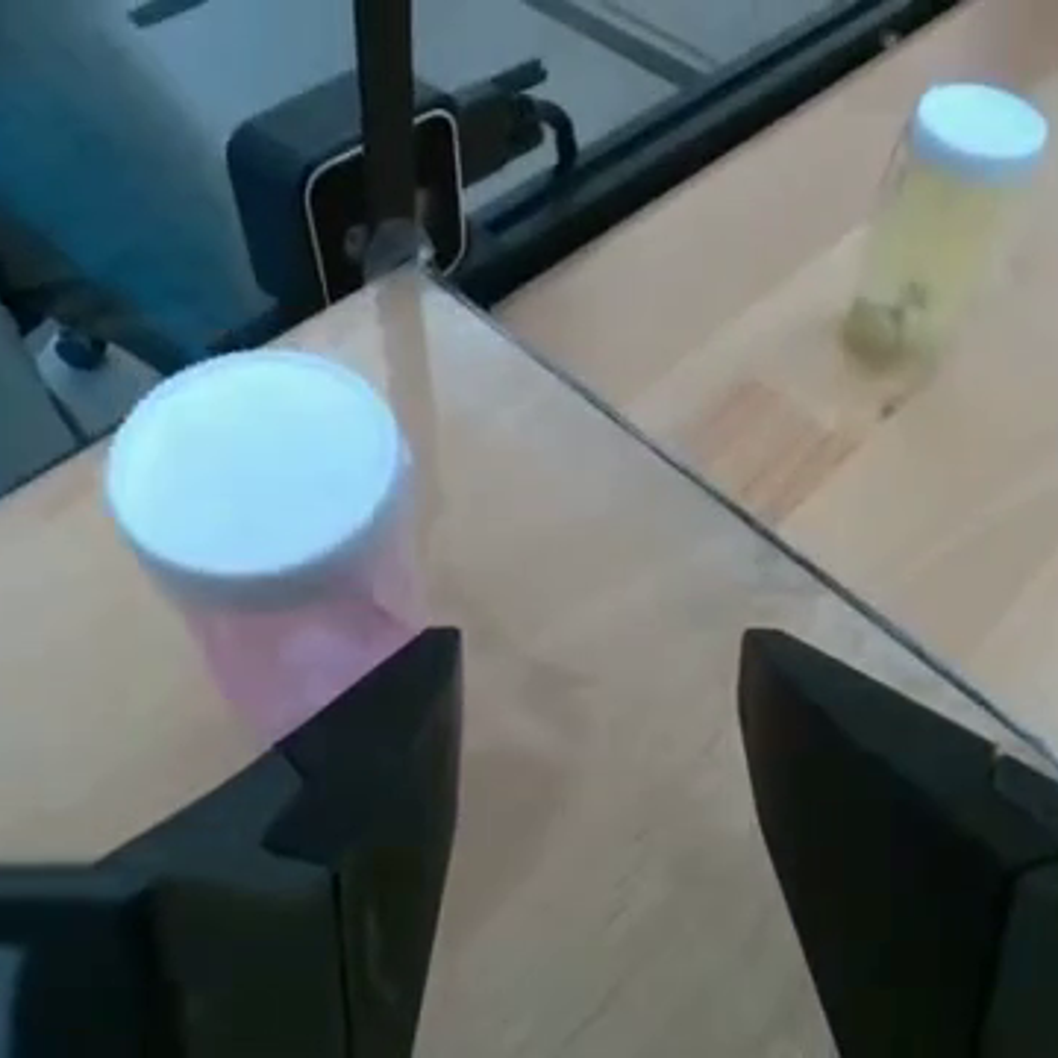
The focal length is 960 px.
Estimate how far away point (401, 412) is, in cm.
17.1
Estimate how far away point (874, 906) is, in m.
0.079
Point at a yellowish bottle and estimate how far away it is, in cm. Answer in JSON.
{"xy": [968, 157], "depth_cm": 19.5}
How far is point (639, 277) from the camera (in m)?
0.262
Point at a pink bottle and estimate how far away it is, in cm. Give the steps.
Location: (263, 512)
Endpoints: (167, 593), (404, 446)
Span in the image = sqrt((404 - 167)^2 + (593 - 446)^2) = 279 px
Real span: about 2.6 cm
Depth = focal length * real span / span in the image = 960 * 2.6 / 279 = 8.9 cm
